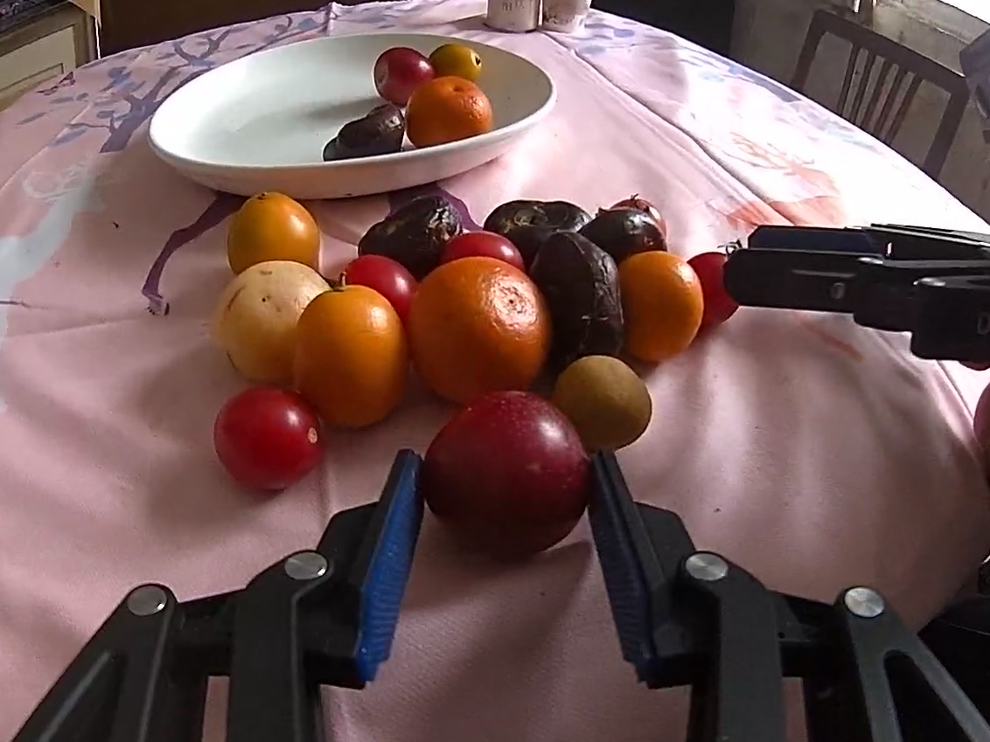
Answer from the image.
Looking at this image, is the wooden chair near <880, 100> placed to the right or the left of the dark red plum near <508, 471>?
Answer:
Right.
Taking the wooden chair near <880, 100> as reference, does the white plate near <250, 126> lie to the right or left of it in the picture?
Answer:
Left.
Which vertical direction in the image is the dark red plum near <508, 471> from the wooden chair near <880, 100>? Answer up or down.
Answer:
Down.
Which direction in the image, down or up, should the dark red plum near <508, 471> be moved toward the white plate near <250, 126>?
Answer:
Up.
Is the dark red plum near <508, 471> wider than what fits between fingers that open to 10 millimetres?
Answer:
Yes.
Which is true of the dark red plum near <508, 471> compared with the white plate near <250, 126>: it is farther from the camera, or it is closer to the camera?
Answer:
Closer.
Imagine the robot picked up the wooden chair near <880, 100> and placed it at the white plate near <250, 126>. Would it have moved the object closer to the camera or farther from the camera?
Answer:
Closer.
